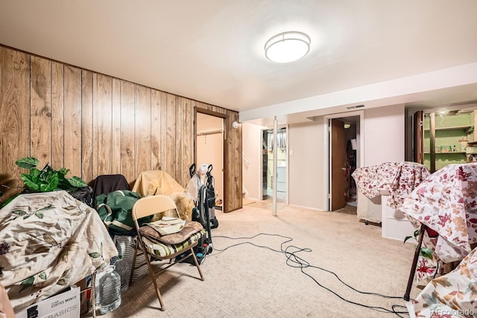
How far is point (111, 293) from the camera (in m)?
1.56
